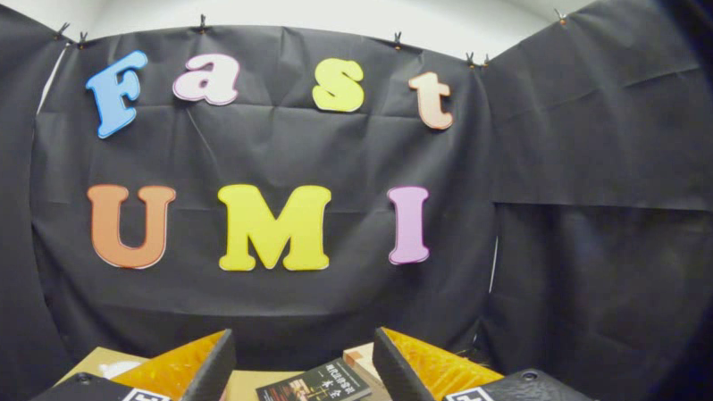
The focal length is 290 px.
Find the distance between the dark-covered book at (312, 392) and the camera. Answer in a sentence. The z-distance from the camera to the dark-covered book at (312, 392) is 56 centimeters.
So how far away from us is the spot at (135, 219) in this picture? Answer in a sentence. Along the camera's viewing axis, the spot at (135, 219) is 71 centimeters out.
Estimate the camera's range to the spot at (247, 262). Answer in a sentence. The camera sees the spot at (247, 262) at a depth of 82 centimeters.
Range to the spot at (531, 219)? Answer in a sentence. In this image, the depth of the spot at (531, 219) is roughly 96 centimeters.
